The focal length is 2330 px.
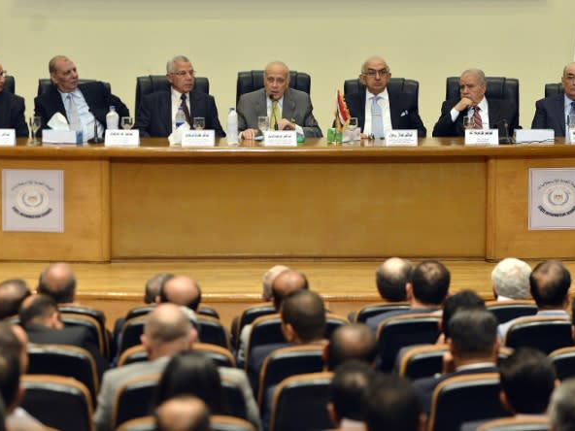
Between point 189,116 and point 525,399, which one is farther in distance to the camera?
point 189,116

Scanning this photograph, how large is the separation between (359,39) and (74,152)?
648 cm

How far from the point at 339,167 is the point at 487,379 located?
275 inches

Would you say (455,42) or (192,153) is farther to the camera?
(455,42)

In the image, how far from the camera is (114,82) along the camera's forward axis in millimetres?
19653

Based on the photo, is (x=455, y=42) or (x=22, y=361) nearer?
(x=22, y=361)

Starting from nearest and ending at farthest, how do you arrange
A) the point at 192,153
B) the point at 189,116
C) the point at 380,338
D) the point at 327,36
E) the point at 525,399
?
the point at 525,399 < the point at 380,338 < the point at 192,153 < the point at 189,116 < the point at 327,36

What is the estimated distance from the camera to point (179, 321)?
7359 millimetres

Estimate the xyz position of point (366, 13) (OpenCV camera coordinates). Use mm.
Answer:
(665, -1701, 19548)

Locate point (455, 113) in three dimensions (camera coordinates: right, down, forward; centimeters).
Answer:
(113, -69, 1572)

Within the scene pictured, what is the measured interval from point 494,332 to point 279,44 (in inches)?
488

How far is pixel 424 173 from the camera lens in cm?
1399

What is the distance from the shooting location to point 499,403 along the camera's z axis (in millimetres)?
7037

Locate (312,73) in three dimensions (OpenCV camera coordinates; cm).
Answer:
(21, -121, 1972)

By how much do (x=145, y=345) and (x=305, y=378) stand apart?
1.96 feet

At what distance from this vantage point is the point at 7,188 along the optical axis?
1377 centimetres

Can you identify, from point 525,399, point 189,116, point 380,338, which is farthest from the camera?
point 189,116

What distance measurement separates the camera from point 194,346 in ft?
26.0

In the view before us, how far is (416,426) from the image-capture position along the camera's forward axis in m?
5.86

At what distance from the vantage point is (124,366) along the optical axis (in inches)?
304

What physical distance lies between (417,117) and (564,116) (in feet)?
3.51

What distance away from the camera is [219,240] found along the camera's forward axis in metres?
14.1

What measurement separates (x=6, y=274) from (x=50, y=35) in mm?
6719
